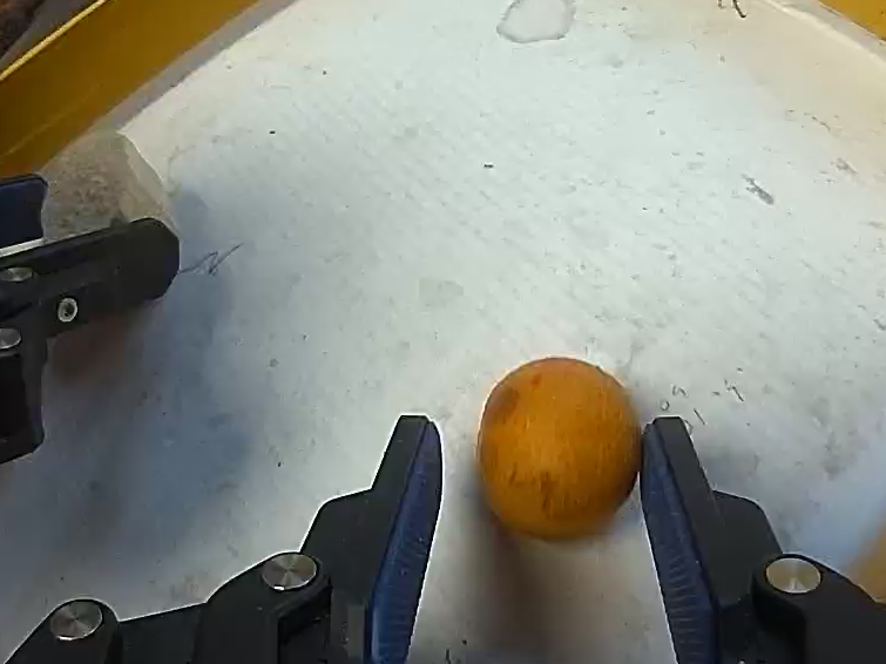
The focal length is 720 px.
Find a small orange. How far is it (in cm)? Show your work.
Position in the image: (561, 444)
Edge pixels: (558, 357), (558, 537)
Span in the image = 537 - 357 = 180 px
Real span ≈ 2.8 cm
Depth = focal length × real span / span in the image = 720 × 2.8 / 180 = 11.2 cm
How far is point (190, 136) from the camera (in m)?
0.194
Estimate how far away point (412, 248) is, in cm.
16.8
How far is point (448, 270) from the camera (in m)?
0.164
